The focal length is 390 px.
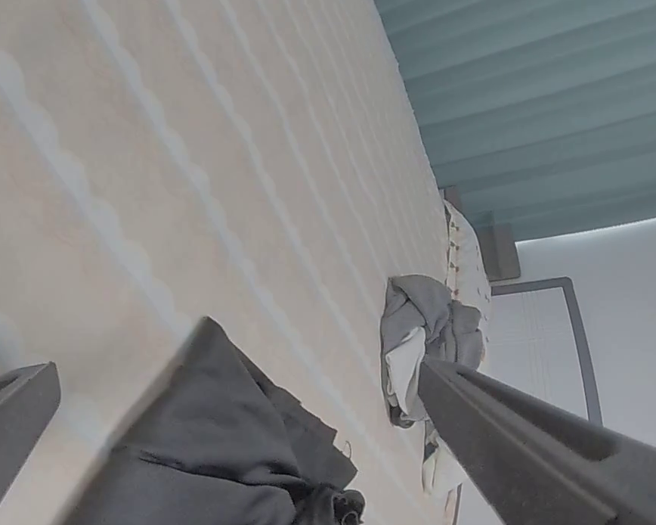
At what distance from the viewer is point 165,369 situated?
0.697 feet

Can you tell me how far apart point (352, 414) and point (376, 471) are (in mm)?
139

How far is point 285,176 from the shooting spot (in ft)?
1.193

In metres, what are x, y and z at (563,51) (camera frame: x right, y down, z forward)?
(0.931, -0.732, 1.278)

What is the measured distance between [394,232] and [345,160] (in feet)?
0.767

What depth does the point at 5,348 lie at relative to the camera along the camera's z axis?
5.02 inches

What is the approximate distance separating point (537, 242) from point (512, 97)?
72.1cm

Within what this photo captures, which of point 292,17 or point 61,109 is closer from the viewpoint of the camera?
point 61,109

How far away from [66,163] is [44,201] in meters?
0.023

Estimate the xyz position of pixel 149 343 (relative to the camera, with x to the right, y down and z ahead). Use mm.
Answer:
(-95, 47, 202)

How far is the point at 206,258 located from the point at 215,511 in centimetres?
15.4

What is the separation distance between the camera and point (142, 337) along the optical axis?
0.198m

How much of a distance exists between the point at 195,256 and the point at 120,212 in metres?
0.063

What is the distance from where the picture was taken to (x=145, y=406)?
7.73 inches

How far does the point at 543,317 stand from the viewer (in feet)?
4.891

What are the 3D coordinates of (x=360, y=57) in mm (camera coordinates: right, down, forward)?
(79, -402, 724)

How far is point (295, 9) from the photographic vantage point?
43.9 cm

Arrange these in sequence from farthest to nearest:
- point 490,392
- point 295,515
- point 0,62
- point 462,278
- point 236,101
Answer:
point 462,278 > point 236,101 > point 295,515 > point 0,62 > point 490,392

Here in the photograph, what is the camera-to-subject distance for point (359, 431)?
487 millimetres

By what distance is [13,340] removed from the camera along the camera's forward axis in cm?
13.1

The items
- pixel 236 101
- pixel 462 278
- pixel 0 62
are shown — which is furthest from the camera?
pixel 462 278

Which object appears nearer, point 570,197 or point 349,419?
point 349,419

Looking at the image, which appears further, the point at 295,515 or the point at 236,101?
the point at 236,101
